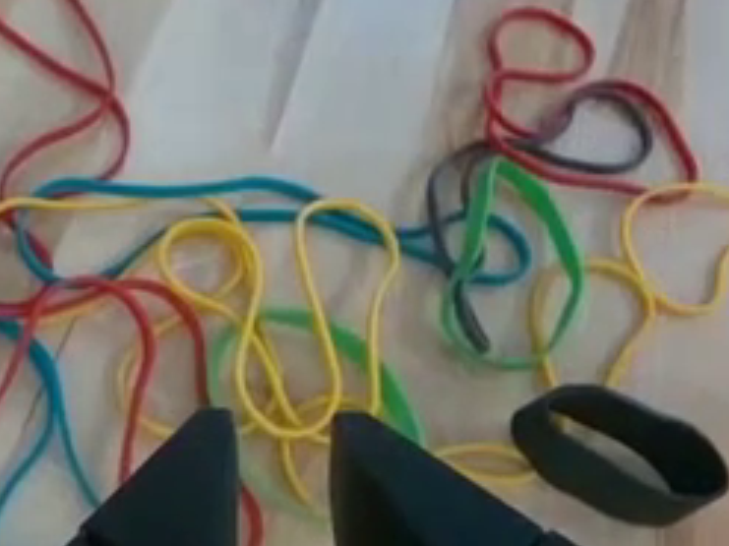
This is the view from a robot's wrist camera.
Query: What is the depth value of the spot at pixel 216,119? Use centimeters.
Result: 29.0 cm
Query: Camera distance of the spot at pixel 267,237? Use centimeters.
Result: 27.4 cm
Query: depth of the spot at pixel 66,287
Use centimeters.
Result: 24.5 cm
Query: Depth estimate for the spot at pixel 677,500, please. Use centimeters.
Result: 25.4 cm
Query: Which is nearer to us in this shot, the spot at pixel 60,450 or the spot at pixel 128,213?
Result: the spot at pixel 60,450
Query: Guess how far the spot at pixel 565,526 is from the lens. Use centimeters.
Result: 26.1 cm
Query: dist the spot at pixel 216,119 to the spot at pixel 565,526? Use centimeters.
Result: 15.2 cm
